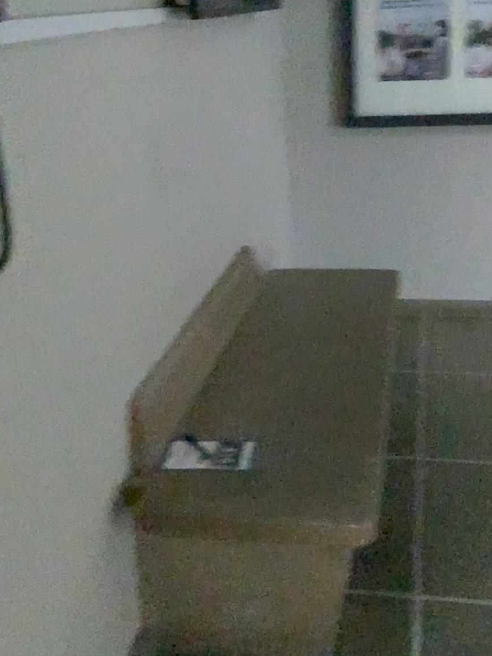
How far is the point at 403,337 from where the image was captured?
3.93 metres

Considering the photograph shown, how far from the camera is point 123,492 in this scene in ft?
6.68

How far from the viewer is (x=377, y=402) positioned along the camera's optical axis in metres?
2.34

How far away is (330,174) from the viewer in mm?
4065

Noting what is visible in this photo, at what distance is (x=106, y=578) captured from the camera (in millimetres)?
1960

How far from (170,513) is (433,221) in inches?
98.5

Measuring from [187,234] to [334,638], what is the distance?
110 cm

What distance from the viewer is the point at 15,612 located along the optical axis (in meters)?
1.53

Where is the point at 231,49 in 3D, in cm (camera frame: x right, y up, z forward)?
(-5, 93, 303)

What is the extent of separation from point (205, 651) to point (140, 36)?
141cm

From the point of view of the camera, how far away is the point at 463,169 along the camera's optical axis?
3959 mm

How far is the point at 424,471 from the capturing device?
2862 millimetres

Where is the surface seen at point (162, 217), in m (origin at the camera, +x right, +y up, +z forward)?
(-0.21, 0.28, 2.28)

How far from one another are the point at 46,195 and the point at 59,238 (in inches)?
3.7

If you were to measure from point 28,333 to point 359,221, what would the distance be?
2.76 meters

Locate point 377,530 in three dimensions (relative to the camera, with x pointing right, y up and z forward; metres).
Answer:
(0.36, -0.56, 2.58)

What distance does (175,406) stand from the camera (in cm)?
229
